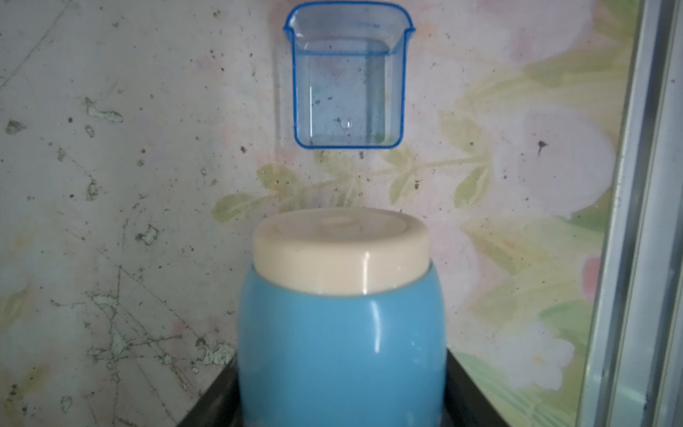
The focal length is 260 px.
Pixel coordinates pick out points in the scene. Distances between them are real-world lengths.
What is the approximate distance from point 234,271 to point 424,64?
0.502ft

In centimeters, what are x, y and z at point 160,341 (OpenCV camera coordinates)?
(-10.8, 7.1, 15.8)

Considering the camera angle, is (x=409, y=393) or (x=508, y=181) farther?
(x=508, y=181)

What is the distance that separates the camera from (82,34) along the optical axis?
0.441 ft

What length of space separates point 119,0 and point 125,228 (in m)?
0.114

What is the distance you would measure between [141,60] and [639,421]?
14.23 inches

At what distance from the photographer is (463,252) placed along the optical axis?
0.154 meters

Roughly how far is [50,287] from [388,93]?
0.722 feet

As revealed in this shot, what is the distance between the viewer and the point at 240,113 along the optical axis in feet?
0.463

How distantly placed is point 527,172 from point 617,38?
0.083m

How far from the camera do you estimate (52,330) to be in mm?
156

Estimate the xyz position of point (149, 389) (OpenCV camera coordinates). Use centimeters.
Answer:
(-11.6, 10.0, 16.2)

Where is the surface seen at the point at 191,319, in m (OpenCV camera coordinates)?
(-0.088, 0.058, 0.156)

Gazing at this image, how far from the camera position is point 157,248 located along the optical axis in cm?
15.1

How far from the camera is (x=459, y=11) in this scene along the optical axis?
0.447ft

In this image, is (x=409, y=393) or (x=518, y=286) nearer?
(x=409, y=393)

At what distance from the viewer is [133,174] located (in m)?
0.145

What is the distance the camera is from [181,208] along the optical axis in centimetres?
14.8

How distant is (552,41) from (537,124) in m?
0.042

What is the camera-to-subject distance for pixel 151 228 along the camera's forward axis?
0.149 meters

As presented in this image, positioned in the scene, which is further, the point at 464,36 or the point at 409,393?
the point at 464,36

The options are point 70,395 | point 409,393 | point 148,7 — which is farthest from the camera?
point 70,395

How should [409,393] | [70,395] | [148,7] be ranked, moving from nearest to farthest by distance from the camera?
[409,393] < [148,7] < [70,395]
